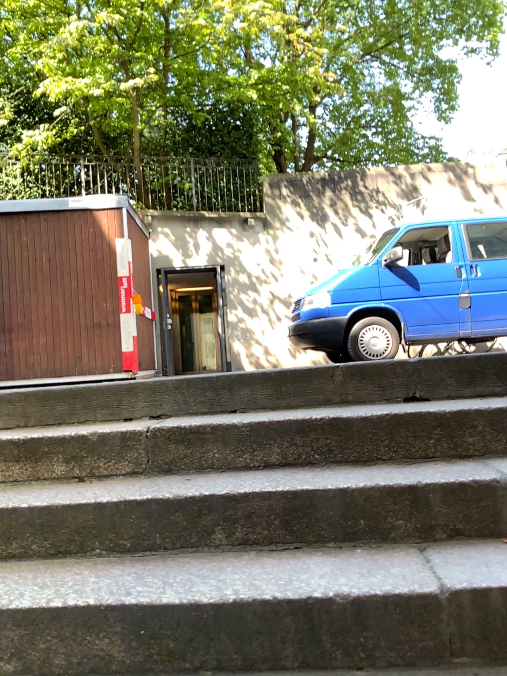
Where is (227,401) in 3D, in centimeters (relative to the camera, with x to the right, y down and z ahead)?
(-11, 26, 225)

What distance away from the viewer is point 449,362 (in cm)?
222

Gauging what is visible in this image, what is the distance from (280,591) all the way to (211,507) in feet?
1.24

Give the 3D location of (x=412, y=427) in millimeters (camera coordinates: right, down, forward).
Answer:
(525, 306, 1872)

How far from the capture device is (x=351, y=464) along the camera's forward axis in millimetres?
1853

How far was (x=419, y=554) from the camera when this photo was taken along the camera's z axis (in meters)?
1.45

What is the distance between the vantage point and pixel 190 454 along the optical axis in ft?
6.33

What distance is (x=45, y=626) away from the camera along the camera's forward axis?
4.36ft

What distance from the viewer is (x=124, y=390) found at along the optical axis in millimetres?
2314

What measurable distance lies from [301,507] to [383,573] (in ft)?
1.02

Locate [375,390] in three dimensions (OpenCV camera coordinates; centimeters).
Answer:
(47, 21, 218)

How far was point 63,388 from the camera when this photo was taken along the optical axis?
237 centimetres

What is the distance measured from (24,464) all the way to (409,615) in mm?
1372

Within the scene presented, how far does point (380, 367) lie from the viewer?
87.1 inches

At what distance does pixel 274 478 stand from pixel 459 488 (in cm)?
53

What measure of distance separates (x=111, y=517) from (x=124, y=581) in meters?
0.25

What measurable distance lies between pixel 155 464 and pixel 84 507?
328 millimetres

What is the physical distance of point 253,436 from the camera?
1916 mm
